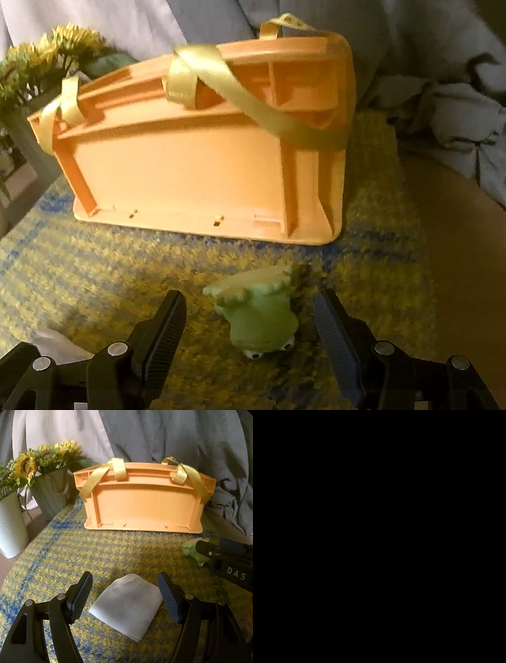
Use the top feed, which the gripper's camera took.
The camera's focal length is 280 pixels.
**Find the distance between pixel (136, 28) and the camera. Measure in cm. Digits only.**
37.2

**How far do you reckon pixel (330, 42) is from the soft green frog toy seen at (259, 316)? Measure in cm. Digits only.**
27.0

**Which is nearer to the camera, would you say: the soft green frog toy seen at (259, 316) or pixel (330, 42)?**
soft green frog toy seen at (259, 316)

